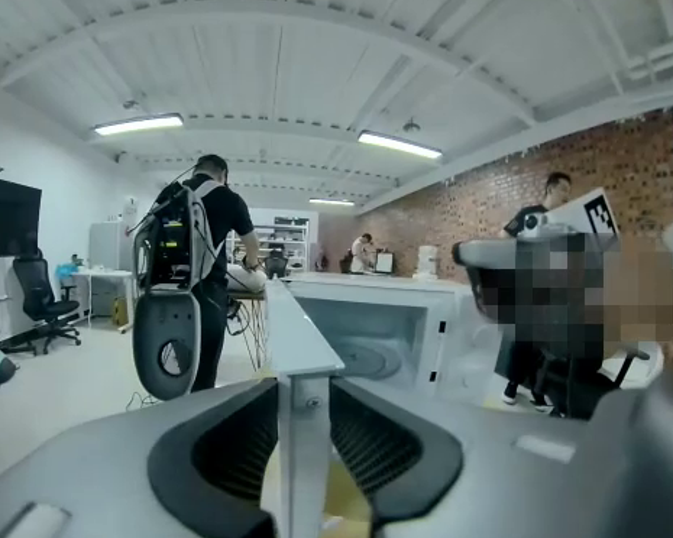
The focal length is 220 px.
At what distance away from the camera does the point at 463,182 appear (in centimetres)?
321.8

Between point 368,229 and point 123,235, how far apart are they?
531.9cm

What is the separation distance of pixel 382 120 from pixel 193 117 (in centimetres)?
267.8

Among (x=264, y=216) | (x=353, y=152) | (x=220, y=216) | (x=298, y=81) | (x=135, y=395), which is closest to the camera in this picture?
(x=220, y=216)

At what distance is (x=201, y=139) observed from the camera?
291.8 cm

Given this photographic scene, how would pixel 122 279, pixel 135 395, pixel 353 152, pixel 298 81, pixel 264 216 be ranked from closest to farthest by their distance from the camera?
pixel 135 395 → pixel 298 81 → pixel 122 279 → pixel 353 152 → pixel 264 216

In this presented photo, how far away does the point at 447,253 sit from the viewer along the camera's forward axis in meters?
3.562

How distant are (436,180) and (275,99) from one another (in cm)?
304.8

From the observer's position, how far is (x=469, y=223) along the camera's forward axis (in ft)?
10.253

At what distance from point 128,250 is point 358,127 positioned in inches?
162.48

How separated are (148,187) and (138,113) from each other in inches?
85.24

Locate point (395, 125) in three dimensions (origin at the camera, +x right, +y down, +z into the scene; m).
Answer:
(0.894, -2.081, 2.846)

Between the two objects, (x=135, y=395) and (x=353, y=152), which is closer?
(x=135, y=395)

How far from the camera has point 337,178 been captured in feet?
15.260

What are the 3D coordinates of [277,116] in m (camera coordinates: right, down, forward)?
(-0.774, -2.139, 2.624)

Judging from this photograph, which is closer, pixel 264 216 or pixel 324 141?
pixel 324 141

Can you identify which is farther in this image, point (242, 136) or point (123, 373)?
point (242, 136)

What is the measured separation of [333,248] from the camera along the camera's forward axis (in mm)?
5621

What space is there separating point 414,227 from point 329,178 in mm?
2112

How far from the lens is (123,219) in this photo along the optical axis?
9.715 feet

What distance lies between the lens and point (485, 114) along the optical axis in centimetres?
228.0

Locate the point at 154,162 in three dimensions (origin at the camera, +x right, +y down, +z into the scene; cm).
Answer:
(-364.1, -224.3, 332.3)

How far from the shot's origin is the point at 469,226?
10.282ft
